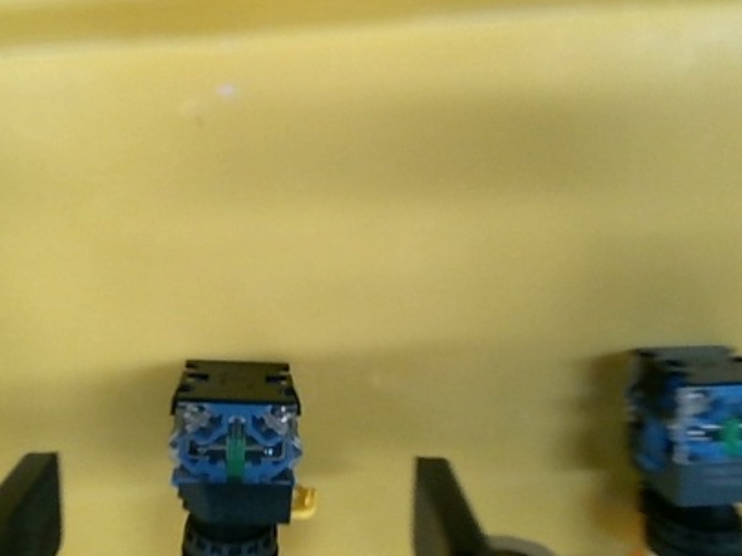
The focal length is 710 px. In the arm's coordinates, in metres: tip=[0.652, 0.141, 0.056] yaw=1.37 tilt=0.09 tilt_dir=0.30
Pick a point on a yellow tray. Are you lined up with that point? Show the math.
Yellow tray: pixel (434, 158)
Where the gripper would land: (244, 421)
Offset right in the image ≈ 0.057 m
Offset up in the image ≈ 0.069 m
Image right, in the arm's axes = (cos(yaw), sin(yaw)) = (cos(1.37), sin(1.37)) = (0.199, 0.980)
Image up, in the arm's axes = (-sin(yaw), cos(yaw)) = (-0.980, 0.199)
Move = offset right × image right + offset up × image up = 0.057 × (0.199, 0.980) + 0.069 × (-0.980, 0.199) = (-0.056, 0.070) m
New position = tip + move = (0.652, 0.141) + (-0.056, 0.070) = (0.596, 0.211) m
Distance to move = √((-0.056)² + 0.070²) = 0.090 m
Lined up (within 0.02 m)? 0.090 ≥ 0.02, so no
